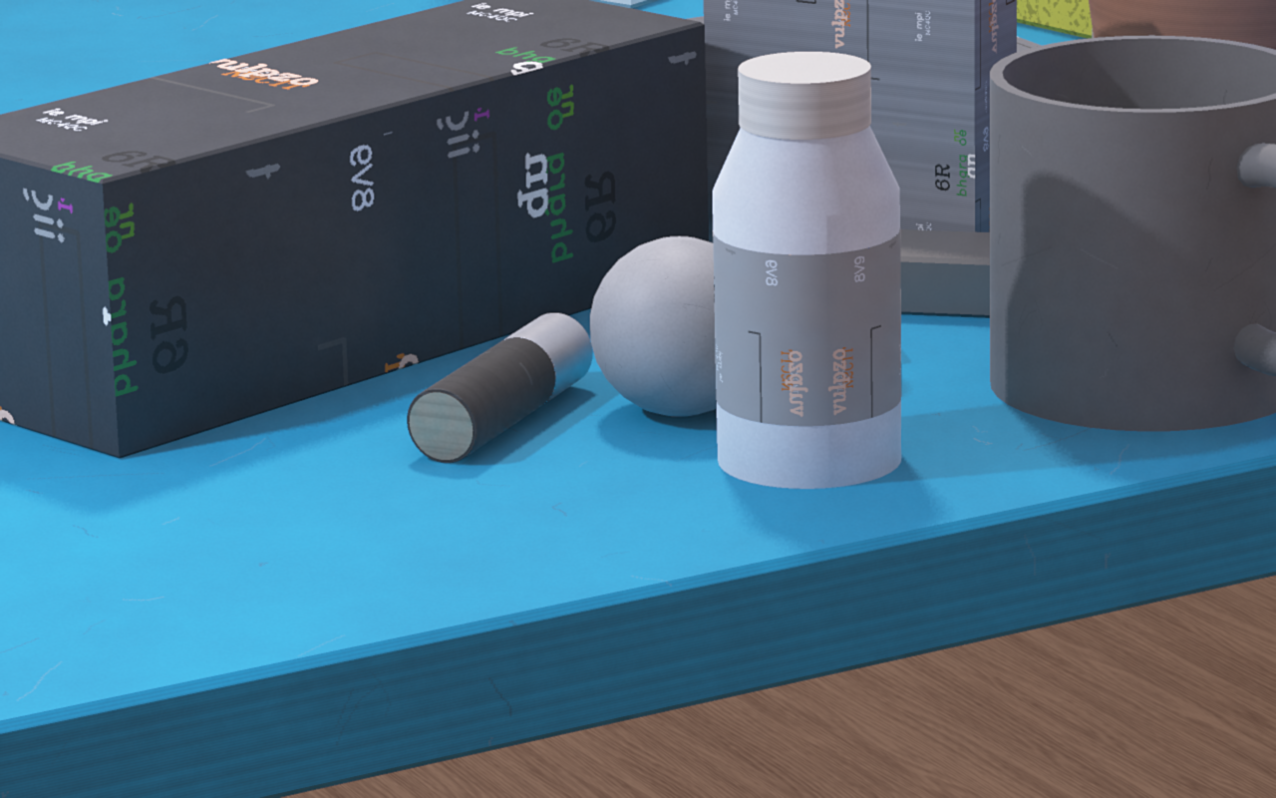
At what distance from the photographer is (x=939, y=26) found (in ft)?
3.894

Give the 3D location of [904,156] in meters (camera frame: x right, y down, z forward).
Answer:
(0.070, -0.063, 1.203)

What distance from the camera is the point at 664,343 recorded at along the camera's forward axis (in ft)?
3.546

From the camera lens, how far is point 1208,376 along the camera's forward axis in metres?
1.083

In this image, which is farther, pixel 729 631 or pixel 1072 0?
pixel 1072 0

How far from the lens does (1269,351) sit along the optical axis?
42.24 inches

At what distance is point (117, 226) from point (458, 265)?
113 mm

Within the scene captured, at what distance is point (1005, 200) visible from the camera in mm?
1093

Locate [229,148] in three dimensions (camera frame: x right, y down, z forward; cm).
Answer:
(-9.7, -5.9, 109.0)

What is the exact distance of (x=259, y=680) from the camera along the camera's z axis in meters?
0.951

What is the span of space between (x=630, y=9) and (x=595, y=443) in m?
0.172

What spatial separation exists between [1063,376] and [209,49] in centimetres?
46.9

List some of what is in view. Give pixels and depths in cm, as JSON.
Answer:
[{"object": "battery", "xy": [498, 388], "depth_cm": 108.2}, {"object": "bottle", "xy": [806, 280], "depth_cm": 103.7}]

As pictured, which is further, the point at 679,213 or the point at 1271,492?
the point at 679,213

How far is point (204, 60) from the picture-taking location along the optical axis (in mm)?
1465

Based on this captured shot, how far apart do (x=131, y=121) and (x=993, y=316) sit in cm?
21.4

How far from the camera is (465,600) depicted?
3.238 ft

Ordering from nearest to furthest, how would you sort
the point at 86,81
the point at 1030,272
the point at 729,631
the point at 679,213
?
the point at 729,631, the point at 1030,272, the point at 679,213, the point at 86,81
